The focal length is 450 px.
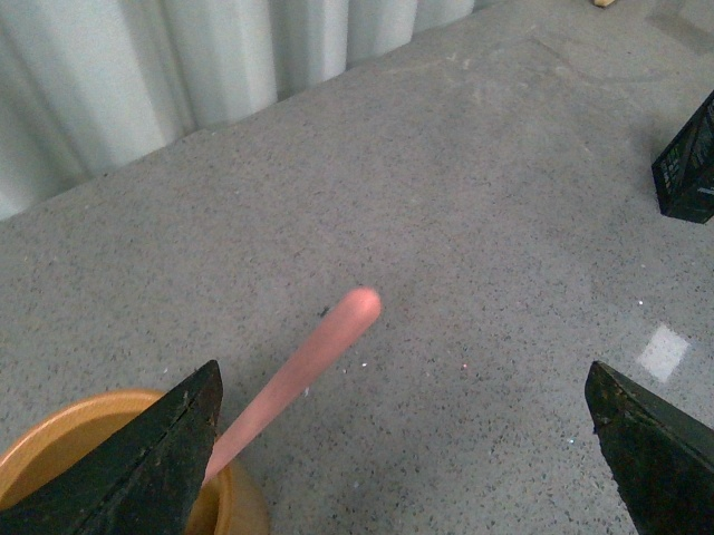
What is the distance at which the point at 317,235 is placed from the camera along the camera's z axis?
37.6 cm

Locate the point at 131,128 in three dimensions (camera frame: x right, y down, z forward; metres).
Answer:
(-0.207, -0.132, 0.403)

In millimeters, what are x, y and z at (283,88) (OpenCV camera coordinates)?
(-85, -214, 514)

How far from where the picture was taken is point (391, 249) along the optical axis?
0.374m

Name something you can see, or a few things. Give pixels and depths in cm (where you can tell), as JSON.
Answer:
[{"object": "orange holder", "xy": [245, 508]}, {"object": "pink chopstick", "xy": [302, 373], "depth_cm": 11.2}, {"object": "black box", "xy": [686, 167], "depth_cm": 40.2}, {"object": "grey speckled table", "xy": [446, 201], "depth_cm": 41.1}]

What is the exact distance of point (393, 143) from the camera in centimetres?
45.3

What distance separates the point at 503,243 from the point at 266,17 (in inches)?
12.20

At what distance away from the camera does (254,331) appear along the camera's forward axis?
0.320 metres

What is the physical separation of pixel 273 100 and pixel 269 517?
41.3 cm

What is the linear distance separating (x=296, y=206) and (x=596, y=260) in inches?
10.52

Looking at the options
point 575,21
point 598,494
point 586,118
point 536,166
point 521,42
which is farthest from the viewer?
point 575,21

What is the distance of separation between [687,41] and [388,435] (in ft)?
2.384

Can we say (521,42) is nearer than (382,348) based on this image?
No

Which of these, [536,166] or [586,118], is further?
[586,118]

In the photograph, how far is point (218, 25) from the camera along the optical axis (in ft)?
1.340

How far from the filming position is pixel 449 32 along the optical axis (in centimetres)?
59.4

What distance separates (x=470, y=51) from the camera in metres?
0.570

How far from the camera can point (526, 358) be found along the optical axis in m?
0.326
